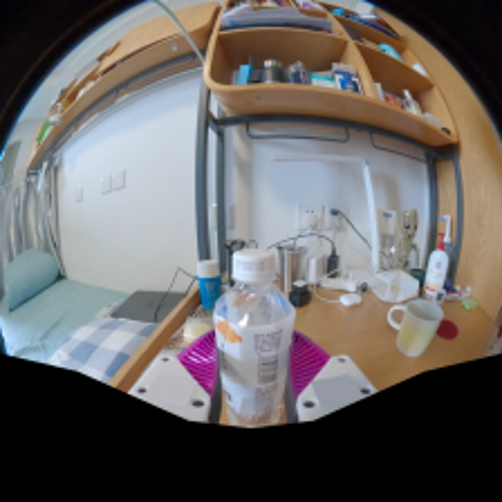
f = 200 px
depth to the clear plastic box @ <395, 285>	402 millimeters
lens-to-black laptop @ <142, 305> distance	640 millimeters
